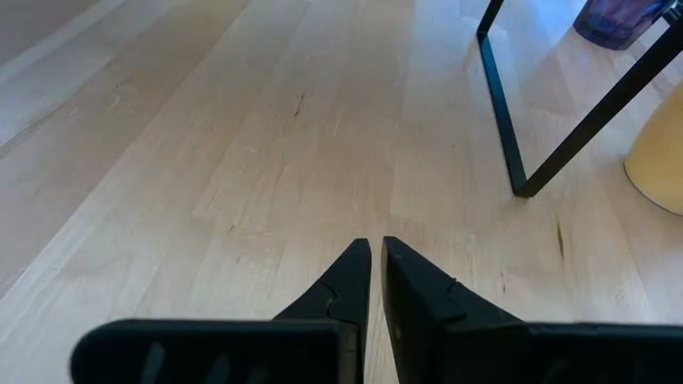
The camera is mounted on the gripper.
quick check: the point at 282,121 or the point at 324,25 closer to cam? Answer in JSON.
Answer: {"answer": "point at 282,121"}
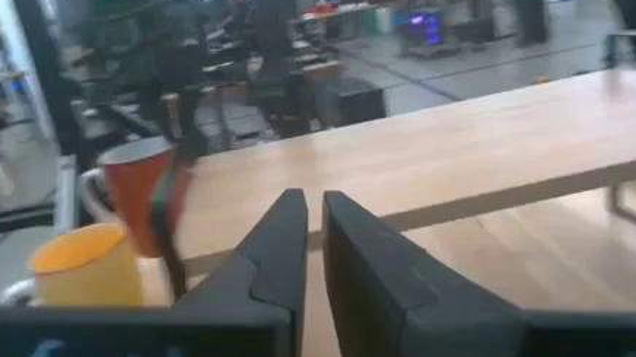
quick check: the point at 559,267 or the point at 196,293 closer to cam? Answer in JSON.
Answer: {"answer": "point at 196,293"}
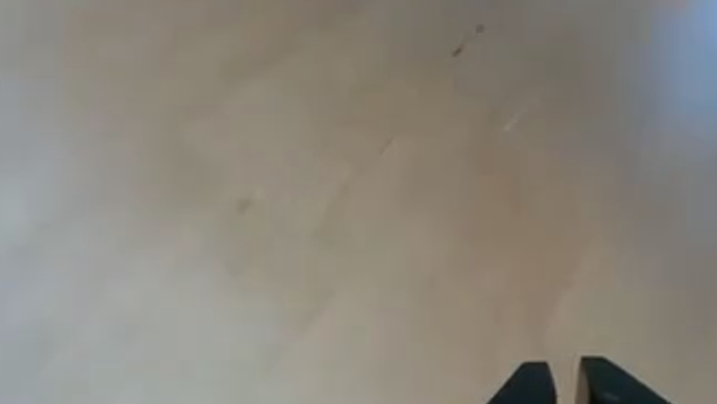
quick check: the point at 235,343 or the point at 516,207 closer to cam? Answer in JSON.
Answer: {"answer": "point at 235,343"}
